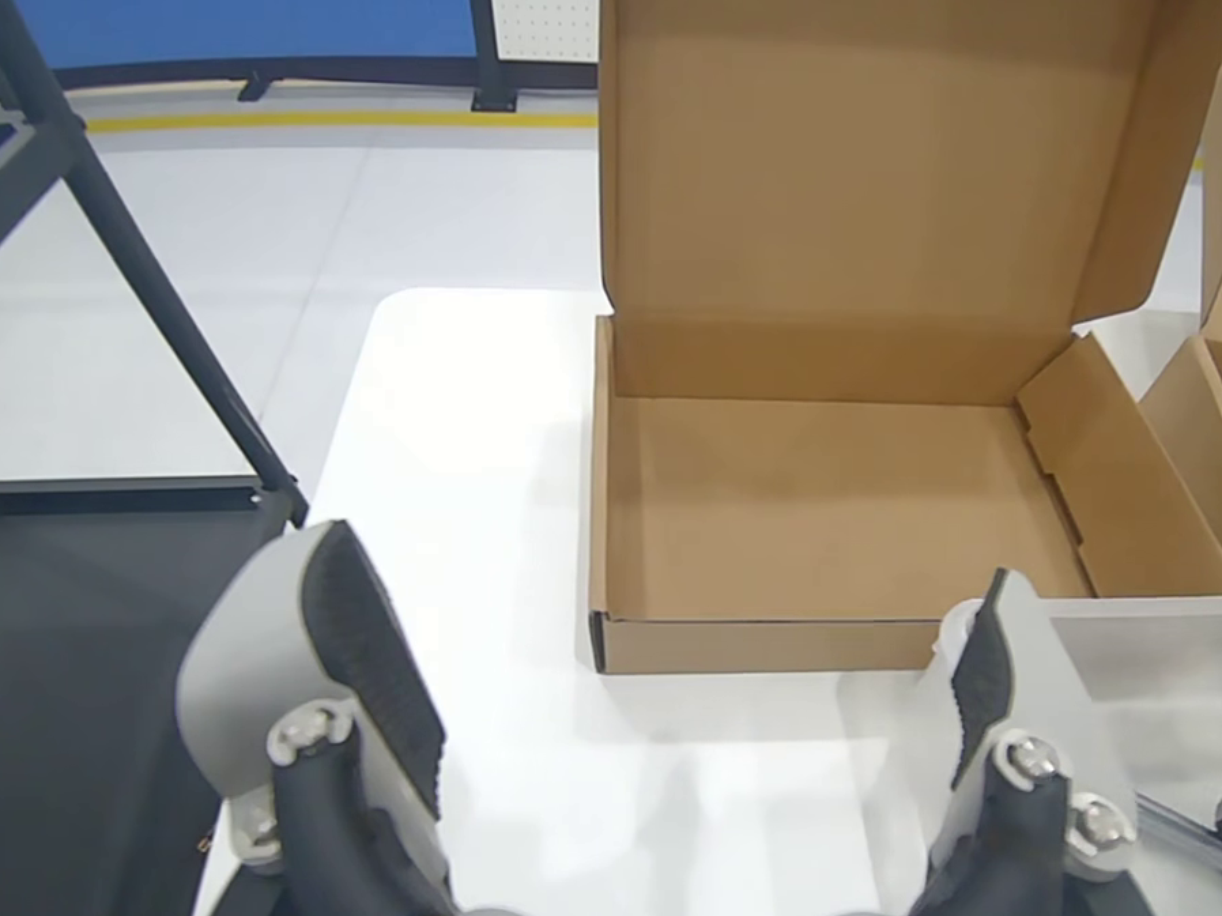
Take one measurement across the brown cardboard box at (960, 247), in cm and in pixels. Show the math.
Actual size ~ 32.1 cm
Edges: (603, 246), (1162, 248)
Size in pixels = sqrt((1162 - 603)**2 + (248 - 246)**2) = 559 px
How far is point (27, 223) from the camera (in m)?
1.62
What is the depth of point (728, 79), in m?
0.33
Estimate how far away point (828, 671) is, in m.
0.35
